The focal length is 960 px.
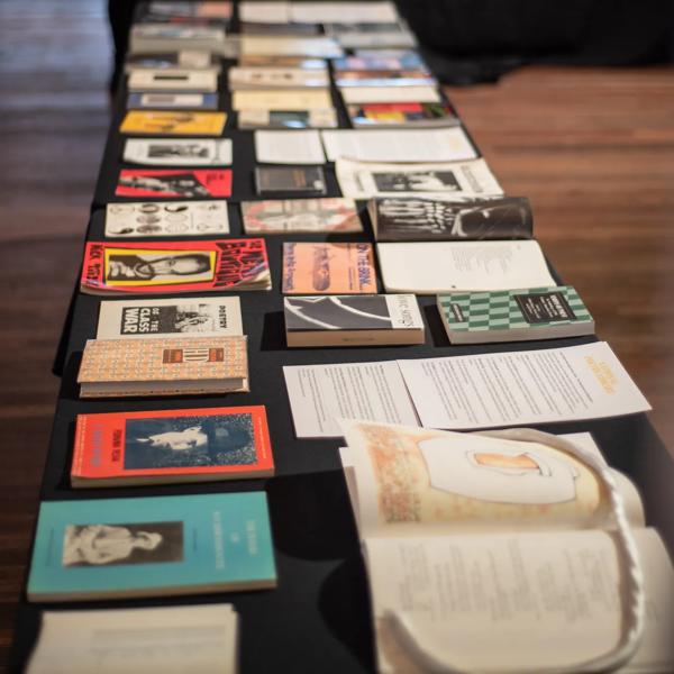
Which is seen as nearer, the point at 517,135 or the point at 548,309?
the point at 548,309

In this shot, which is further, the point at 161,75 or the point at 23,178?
the point at 23,178

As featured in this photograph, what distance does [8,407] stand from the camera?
2549 mm

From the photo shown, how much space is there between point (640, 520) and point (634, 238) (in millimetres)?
2417

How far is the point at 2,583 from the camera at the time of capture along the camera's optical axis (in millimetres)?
2025

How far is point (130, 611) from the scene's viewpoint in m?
1.08

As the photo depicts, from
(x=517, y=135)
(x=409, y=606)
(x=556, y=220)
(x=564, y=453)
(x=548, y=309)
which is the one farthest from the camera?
(x=517, y=135)

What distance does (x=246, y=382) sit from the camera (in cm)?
147

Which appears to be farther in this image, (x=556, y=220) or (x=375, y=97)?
(x=556, y=220)

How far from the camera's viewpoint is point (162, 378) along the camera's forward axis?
146 centimetres

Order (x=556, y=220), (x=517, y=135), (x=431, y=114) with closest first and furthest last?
(x=431, y=114) < (x=556, y=220) < (x=517, y=135)

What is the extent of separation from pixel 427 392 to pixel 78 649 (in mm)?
661

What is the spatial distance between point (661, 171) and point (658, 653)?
127 inches

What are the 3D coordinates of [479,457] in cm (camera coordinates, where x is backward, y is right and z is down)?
(-125, 19, 16)

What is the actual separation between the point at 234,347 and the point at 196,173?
0.77m

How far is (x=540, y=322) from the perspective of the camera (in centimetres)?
161

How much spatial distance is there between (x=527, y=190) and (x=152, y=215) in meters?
2.10

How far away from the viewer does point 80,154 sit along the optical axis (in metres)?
4.01

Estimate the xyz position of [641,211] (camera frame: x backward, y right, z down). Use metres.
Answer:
(-3.62, 1.15, -0.47)

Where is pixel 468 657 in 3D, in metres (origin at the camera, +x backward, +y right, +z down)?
(-1.02, 0.14, 0.34)

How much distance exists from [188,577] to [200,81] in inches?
72.5

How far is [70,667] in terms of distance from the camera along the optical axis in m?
1.01

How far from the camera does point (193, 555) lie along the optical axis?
1.15 m
